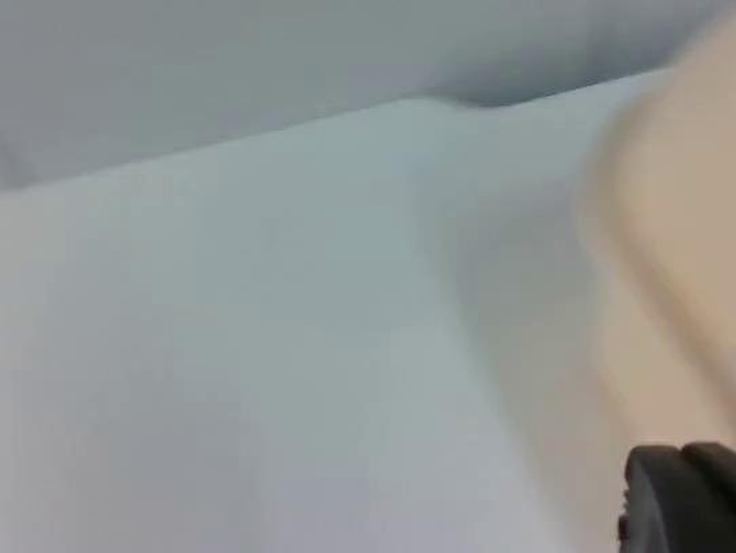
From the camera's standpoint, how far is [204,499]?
417 mm

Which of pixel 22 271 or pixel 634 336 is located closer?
pixel 634 336

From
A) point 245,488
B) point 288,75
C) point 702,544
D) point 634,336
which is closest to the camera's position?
point 702,544

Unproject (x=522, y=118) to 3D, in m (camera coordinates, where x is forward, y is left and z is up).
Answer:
(0.549, -0.101, 0.103)

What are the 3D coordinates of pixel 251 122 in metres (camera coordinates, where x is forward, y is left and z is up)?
(0.552, 0.077, 0.102)

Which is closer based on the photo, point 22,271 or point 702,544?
point 702,544

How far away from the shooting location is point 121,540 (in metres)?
0.41

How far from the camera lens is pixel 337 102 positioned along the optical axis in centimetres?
55.7

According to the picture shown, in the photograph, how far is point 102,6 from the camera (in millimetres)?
448

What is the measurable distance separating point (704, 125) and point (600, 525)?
20.1 centimetres

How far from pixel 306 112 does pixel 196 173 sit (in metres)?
0.08

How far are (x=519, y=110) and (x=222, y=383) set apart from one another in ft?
0.87

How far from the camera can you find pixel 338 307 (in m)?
0.48

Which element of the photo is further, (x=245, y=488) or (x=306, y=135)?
(x=306, y=135)

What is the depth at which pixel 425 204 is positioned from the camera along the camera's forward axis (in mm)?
515

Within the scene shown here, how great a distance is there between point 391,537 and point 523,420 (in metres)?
0.09

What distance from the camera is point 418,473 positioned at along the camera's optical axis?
0.42 meters

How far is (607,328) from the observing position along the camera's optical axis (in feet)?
1.22

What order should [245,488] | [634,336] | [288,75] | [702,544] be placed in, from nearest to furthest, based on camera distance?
[702,544], [634,336], [245,488], [288,75]

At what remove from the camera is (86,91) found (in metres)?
0.49

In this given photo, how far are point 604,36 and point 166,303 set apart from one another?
0.34 metres

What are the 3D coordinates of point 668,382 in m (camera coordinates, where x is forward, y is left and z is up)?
(0.311, -0.111, -0.039)

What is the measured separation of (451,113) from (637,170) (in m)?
0.25
